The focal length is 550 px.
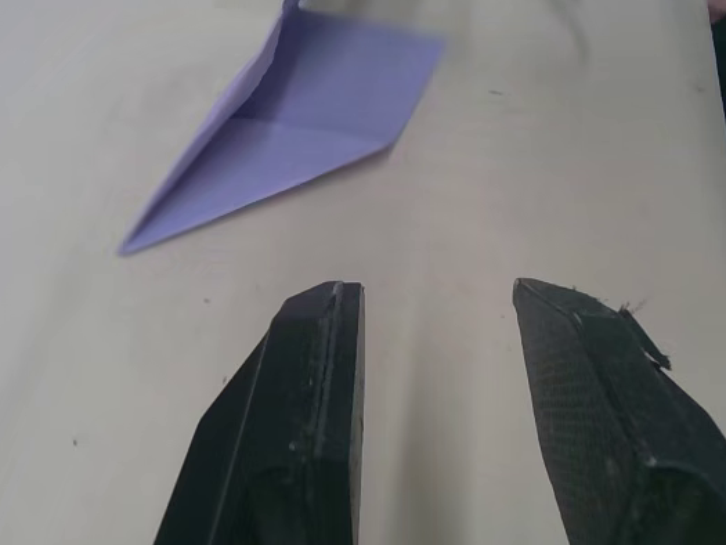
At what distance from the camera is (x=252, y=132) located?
0.22m

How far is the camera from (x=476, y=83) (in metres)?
0.23

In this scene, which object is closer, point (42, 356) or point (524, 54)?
point (42, 356)

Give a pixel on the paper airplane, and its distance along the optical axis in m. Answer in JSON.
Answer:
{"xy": [292, 112], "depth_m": 0.221}

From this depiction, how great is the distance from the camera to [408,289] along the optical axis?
0.589 ft

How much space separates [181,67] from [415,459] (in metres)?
0.19

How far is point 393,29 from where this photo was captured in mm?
246

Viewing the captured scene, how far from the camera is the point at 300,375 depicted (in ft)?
0.22

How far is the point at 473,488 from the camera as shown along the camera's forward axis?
0.15 m

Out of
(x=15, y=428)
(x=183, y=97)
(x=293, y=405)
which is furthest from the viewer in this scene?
(x=183, y=97)

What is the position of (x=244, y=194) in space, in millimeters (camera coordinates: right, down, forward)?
(-43, -29, 201)

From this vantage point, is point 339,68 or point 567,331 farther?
point 339,68

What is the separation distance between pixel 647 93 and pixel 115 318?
0.747 feet

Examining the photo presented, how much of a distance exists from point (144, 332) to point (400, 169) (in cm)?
10.6

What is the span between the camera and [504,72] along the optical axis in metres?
0.23

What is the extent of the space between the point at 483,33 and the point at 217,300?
16.8cm

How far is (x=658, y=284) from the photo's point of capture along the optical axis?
0.18 m

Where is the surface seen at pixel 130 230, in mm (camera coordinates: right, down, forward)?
(-82, -15, 196)
